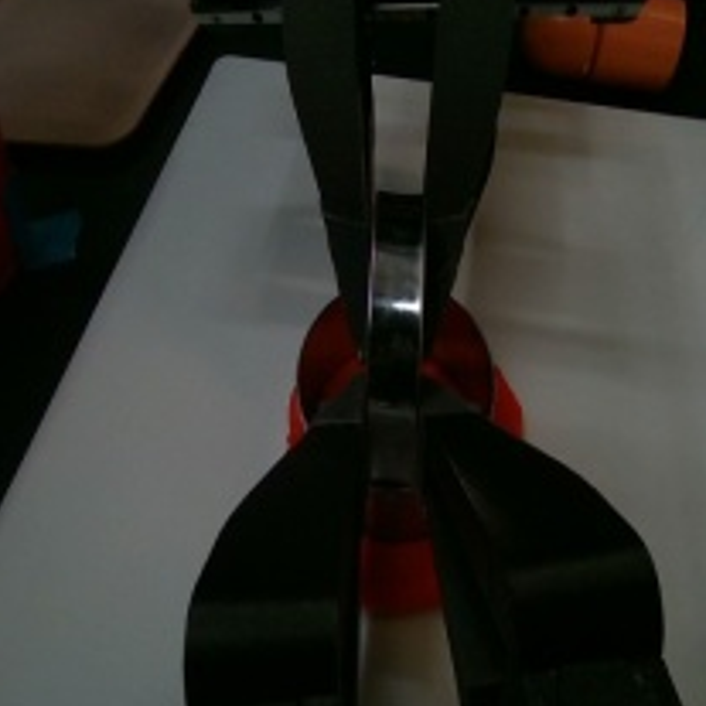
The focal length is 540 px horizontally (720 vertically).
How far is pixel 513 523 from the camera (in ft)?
0.273

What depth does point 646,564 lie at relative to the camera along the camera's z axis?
0.071 m

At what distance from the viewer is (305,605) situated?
0.073 m

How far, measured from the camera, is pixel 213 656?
0.070m

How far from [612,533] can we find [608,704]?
1.8 centimetres

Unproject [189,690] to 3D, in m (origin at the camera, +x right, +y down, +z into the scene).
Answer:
(-0.021, 0.033, 0.070)

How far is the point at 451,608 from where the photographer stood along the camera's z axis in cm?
11.1

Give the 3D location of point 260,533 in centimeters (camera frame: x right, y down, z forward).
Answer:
(-1.5, 2.2, 8.7)

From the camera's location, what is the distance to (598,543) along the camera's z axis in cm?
7.6

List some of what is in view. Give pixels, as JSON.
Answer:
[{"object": "dough", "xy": [325, 376]}]

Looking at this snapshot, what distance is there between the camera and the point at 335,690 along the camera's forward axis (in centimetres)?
7.1

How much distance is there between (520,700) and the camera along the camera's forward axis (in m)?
0.071
